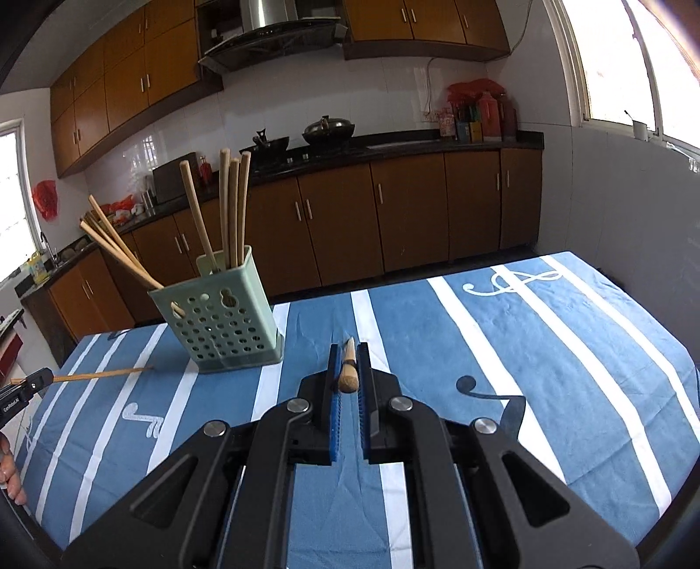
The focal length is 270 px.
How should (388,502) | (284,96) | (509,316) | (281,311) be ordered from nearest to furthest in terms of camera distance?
(388,502)
(509,316)
(281,311)
(284,96)

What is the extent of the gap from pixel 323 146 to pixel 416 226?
2.324 feet

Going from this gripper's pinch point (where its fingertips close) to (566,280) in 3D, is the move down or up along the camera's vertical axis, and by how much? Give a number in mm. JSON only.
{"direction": "up", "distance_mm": 44}

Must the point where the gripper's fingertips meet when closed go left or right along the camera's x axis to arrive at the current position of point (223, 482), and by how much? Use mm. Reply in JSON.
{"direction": "left", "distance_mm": 32}

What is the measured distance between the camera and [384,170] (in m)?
1.285

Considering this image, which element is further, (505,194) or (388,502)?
(505,194)

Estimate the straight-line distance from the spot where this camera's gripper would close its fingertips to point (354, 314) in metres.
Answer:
0.263

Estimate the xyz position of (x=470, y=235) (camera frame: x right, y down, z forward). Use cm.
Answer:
(73.6, -29.6, 151.6)

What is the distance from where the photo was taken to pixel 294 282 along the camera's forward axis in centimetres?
155.7

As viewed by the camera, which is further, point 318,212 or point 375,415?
point 318,212

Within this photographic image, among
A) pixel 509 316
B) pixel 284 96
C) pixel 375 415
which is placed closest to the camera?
pixel 375 415

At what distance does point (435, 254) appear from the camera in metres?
1.563

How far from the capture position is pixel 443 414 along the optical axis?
229 millimetres

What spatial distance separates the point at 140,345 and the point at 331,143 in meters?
1.399

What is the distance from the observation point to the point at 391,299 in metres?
0.410

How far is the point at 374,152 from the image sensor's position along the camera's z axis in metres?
1.273

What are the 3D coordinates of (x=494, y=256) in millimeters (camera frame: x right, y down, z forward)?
(980, -188, 1645)

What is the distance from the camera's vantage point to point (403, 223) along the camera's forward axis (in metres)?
1.443

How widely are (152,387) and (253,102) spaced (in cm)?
186.7

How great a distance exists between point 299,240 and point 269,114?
38.32 inches

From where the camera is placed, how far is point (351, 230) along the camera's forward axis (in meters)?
1.439

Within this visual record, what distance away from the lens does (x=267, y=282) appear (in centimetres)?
153.7

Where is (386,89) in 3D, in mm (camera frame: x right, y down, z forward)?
(256, -1356, 1511)

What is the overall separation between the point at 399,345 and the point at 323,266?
123.5cm

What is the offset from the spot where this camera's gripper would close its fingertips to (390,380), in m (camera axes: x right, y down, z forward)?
(0.013, -0.004, -0.041)

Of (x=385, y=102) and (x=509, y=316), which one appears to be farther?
(x=385, y=102)

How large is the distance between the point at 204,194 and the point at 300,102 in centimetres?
91.0
